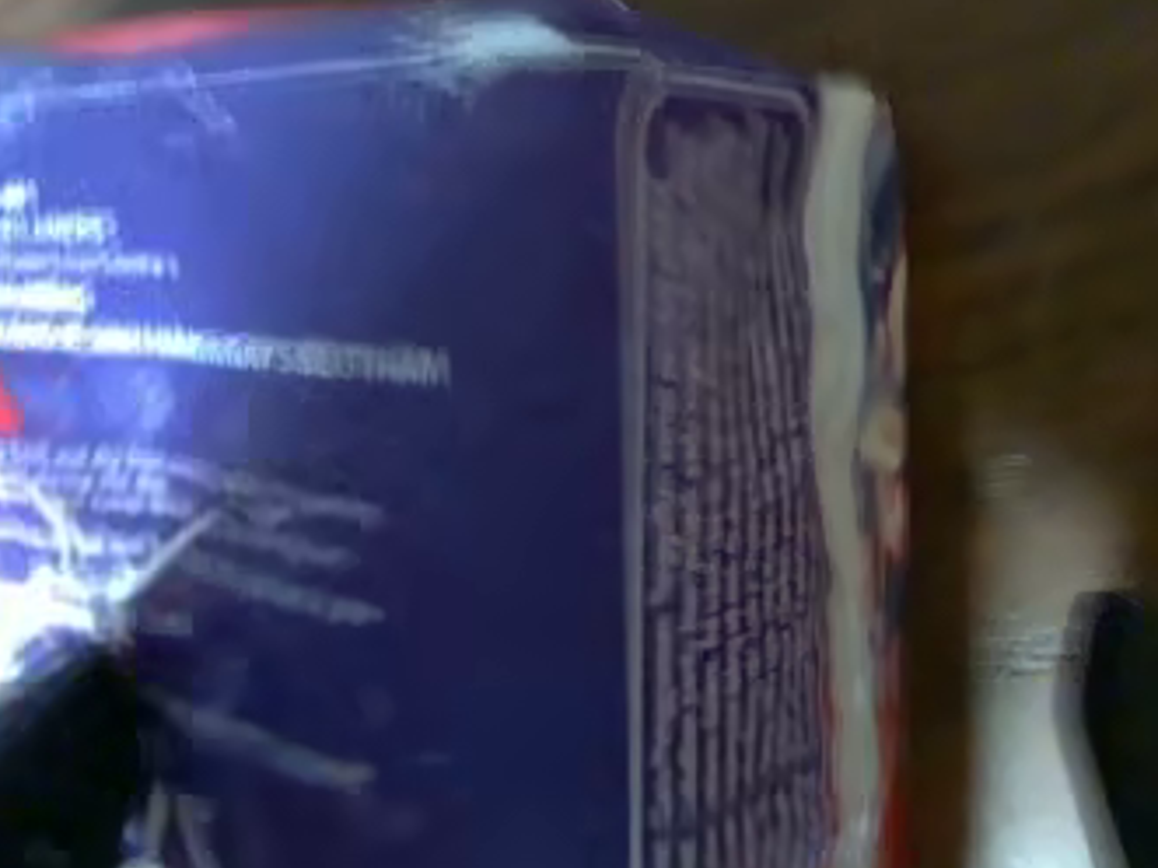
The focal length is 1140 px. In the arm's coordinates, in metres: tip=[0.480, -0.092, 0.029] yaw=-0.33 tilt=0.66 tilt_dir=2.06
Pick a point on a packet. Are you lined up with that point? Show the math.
Packet: at (309, 344)
Where the gripper would land if lowered straight down: (571, 716)
Error right in the picture ≈ -0.009 m
Error up in the picture ≈ 0.032 m
Picture right, in the arm's axes = (cos(yaw), sin(yaw)) = (cos(-0.33), sin(-0.33)) = (0.946, -0.324)
Picture up, in the arm's axes = (-sin(yaw), cos(yaw)) = (0.324, 0.946)
Move = error right * picture right + error up * picture up = -0.009 * (0.946, -0.324) + 0.032 * (0.324, 0.946) = (0.002, 0.033) m
New position = tip + move = (0.480, -0.092) + (0.002, 0.033) = (0.482, -0.059) m
Distance to move = sqrt(0.002^2 + 0.033^2) = 0.033 m
Lined up (within 0.02 m)? 0.033 >= 0.02, so no
